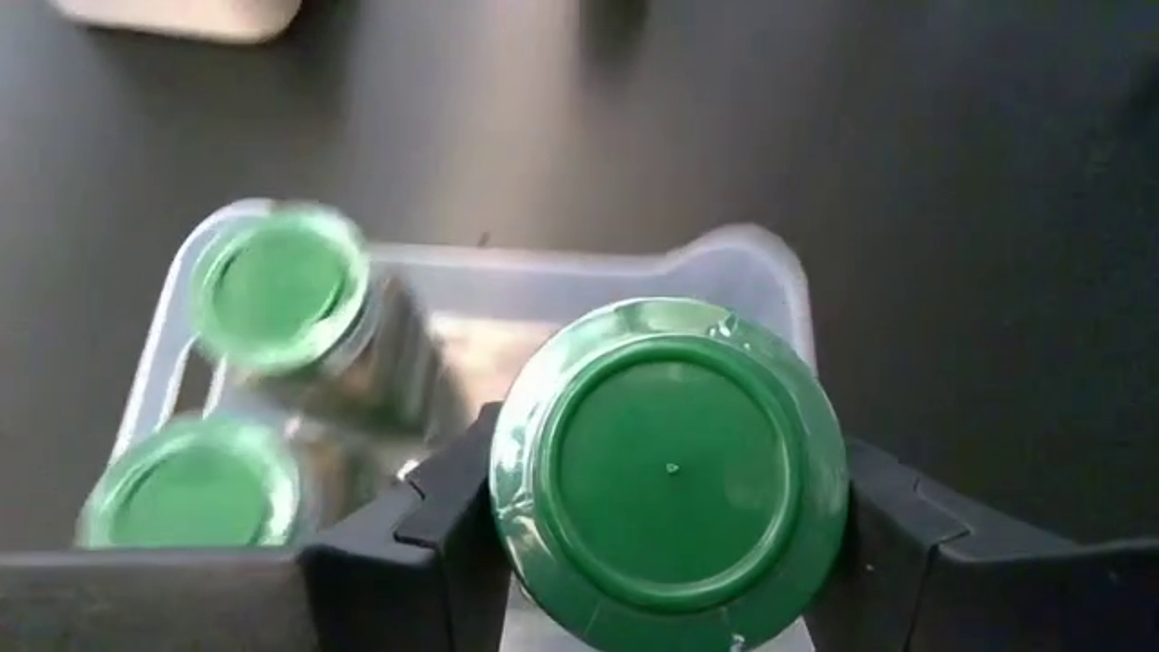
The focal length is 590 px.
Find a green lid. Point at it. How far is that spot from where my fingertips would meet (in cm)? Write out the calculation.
Where the fingertips would meet: at (639, 437), depth ≈ 11.0 cm
Green lid: at (200, 489), depth ≈ 14.3 cm
Ahead = object depth - fingertip depth = 14.3 - 11.0 = 3.3 cm
Right of the fingertips ≈ -10.5 cm
Down from the fingertips ≈ 1.9 cm
Distance = √(ahead² + right² + down²) = √(3.3² + (-10.5)² + 1.9²) = 11.2 cm
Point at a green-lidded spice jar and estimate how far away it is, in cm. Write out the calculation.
Position in the image: (670, 479)
Edge pixels: (491, 475), (846, 475)
Span in the image = 846 - 491 = 355 px
Actual span ≈ 4.4 cm
Depth = focal length × actual span / span in the image = 590 × 4.4 / 355 = 7.3 cm
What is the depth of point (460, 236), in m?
0.275
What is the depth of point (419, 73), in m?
0.304
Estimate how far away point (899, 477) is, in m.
0.074
